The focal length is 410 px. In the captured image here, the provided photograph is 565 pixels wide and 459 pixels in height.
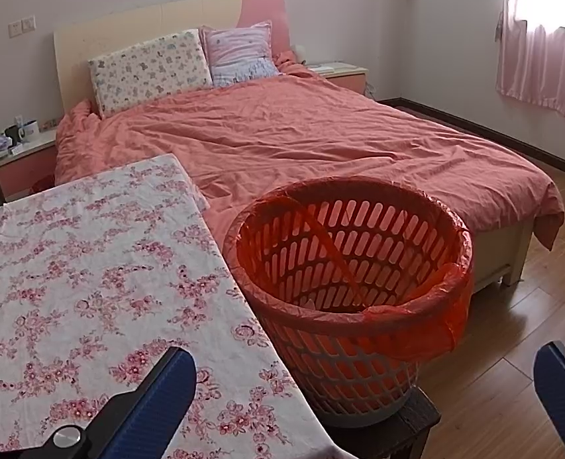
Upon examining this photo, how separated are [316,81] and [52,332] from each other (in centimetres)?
208.8

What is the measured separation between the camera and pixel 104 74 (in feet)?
6.533

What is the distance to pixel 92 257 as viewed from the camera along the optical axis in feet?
1.466

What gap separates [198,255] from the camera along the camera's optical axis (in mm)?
431

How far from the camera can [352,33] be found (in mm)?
2840

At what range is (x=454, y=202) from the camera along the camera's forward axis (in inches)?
38.31

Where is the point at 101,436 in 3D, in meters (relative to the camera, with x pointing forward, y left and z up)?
(0.071, 0.040, -0.042)

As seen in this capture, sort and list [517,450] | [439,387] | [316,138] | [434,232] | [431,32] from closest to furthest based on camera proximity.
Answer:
1. [434,232]
2. [517,450]
3. [439,387]
4. [316,138]
5. [431,32]

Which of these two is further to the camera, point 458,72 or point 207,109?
point 458,72

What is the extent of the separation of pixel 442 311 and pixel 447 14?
295.6 cm

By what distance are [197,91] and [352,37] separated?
1.397 meters

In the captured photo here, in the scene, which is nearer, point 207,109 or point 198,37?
point 207,109

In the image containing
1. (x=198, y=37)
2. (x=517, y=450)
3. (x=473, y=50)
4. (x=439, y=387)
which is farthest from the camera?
(x=473, y=50)

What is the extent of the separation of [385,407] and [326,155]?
940 millimetres

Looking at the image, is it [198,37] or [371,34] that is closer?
[198,37]

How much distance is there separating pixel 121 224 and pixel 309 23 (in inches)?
103.14

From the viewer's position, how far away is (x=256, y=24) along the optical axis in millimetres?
2382

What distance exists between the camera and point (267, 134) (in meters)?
1.533

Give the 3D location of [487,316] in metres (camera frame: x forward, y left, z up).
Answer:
(1.233, -0.681, -0.300)

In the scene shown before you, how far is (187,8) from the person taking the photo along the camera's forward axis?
2187 millimetres

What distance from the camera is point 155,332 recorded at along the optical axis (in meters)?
0.340

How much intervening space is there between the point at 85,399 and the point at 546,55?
2.662 m

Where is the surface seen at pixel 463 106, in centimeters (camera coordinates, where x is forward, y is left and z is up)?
(273.1, -131.4, 92.8)
